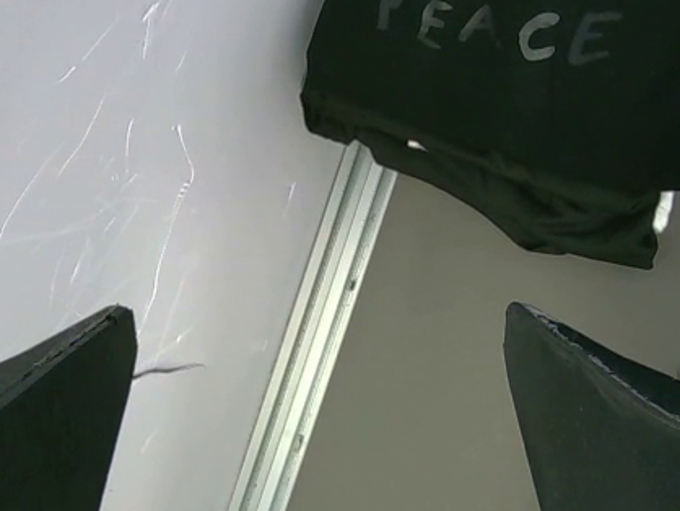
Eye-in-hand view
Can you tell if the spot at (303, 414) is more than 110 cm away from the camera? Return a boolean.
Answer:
False
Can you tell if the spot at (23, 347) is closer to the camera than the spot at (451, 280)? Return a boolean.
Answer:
True
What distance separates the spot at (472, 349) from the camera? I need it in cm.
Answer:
40.2 cm.
